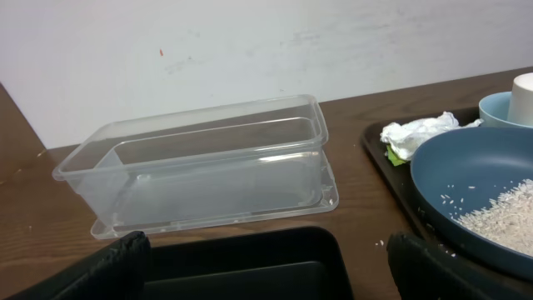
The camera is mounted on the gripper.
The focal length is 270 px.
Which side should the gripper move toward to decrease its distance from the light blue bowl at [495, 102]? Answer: Right
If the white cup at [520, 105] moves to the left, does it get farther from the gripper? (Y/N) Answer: N
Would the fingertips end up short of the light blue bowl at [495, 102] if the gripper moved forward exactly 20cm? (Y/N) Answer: Y
